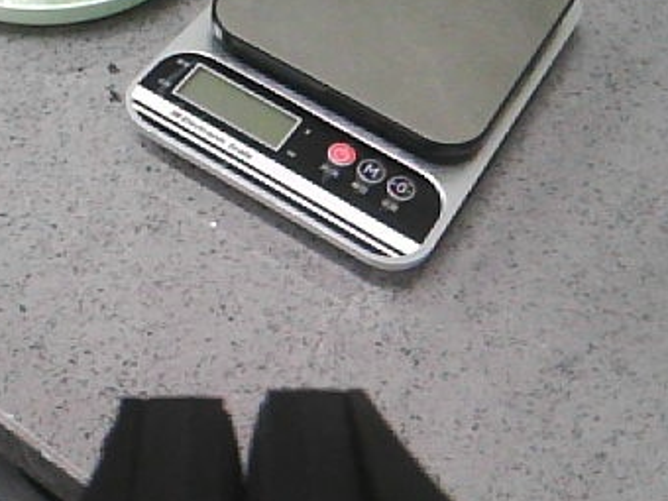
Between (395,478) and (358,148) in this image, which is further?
(358,148)

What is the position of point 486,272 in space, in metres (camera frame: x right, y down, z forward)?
(0.063, 0.009, 0.419)

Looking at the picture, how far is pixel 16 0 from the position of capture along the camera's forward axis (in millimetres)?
436

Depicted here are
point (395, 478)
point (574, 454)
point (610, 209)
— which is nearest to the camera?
point (395, 478)

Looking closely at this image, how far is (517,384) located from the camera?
15.45 inches

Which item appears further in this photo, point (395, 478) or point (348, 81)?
point (348, 81)

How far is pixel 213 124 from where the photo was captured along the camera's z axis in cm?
40.7

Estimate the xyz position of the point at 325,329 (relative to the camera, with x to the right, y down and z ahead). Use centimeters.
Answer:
(-0.4, 3.1, 38.8)

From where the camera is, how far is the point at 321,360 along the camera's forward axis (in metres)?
0.380

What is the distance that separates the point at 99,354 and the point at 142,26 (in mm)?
177

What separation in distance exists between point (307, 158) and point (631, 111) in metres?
0.176

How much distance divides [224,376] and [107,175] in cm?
10.5

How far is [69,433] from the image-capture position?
34.4 centimetres

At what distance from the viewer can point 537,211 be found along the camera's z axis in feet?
1.450

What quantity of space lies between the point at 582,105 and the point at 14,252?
278 mm

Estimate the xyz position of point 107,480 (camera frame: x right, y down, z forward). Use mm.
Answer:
(-22, 22, 92)

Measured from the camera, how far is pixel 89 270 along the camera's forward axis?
0.381 metres

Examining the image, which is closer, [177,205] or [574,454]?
[574,454]

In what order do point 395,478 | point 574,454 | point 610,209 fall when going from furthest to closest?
point 610,209
point 574,454
point 395,478

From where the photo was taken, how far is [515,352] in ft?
1.312

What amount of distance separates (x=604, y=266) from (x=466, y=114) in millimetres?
88

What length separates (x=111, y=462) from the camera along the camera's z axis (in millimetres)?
95

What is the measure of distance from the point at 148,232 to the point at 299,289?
0.067m
